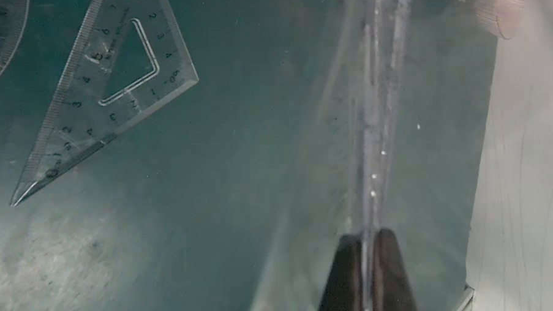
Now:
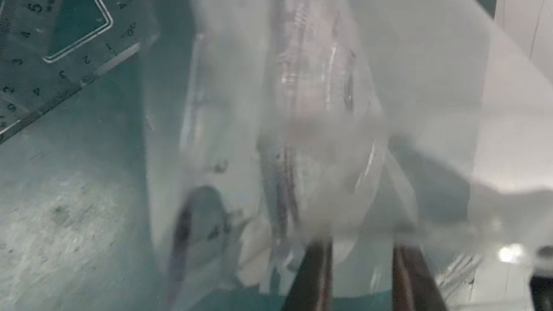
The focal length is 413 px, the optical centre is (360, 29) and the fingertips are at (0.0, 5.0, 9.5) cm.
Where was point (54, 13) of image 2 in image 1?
[112, 61]
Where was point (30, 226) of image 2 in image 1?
[69, 259]
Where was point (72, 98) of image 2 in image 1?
[118, 138]
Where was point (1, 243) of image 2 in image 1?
[43, 274]
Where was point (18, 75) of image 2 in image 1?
[76, 116]
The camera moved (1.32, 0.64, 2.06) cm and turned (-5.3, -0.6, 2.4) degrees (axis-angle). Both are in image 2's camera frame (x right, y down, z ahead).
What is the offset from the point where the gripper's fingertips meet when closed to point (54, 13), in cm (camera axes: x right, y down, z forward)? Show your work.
In image 1: (112, 61)
Lens distortion: small
Corrected for the turn = (112, 61) rotated by (5.3, 0.6, -2.4) degrees = (120, 33)
Disparity in x = 120 - 54 = 66 px
Pixels from centre = 120 - 360 = -240 px
Depth = (focal length * move right - pixels from centre * move ahead) / disparity = (413 * 1.32 - (-240) * 2.06) / 66 = (545.16 - (-494.4)) / 66 = 1039.56 / 66 = 15.8 cm
Right of the camera = (x - centre x) * depth / focal length = (54 - 360) * 15.8 / 413 = -11.7 cm
Down from the camera = (y - centre y) * depth / focal length = (13 - 29) * 15.8 / 413 = -0.6 cm
Offset = (right, down, depth) - fingertips = (-11.7, -0.6, 15.8) - (0.0, 5.0, 9.5) = (-11.7, -5.6, 6.3) cm
Between the fingers? no
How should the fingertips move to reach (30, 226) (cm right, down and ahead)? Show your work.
In image 1: (69, 259)
Lens distortion: small
Corrected for the turn = (69, 259) rotated by (5.3, 0.6, -2.4) degrees = (97, 221)
Disparity in x = 97 - 30 = 67 px
Pixels from centre = 97 - 360 = -263 px
Depth = (focal length * move right - pixels from centre * move ahead) / disparity = (413 * 1.32 - (-263) * 2.06) / 67 = (545.16 - (-541.78)) / 67 = 1086.94 / 67 = 16.2 cm
Right of the camera ≈ -13.0 cm
Down from the camera ≈ 7.3 cm
Offset = (right, down, depth) - fingertips = (-13.0, 7.3, 16.2) - (0.0, 5.0, 9.5) = (-13.0, 2.3, 6.7) cm
Between the fingers? no
